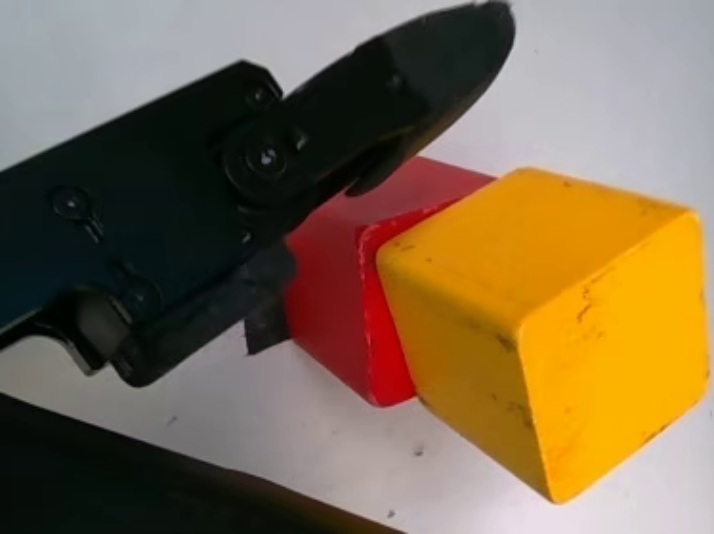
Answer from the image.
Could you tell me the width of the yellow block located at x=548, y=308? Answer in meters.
I'd estimate 0.068 m.
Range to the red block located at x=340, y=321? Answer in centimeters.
It's about 18.2 cm away.
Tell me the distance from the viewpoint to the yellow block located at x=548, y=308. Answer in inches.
About 5.0 in.
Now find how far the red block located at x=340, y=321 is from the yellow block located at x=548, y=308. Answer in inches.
Approximately 2.6 in.
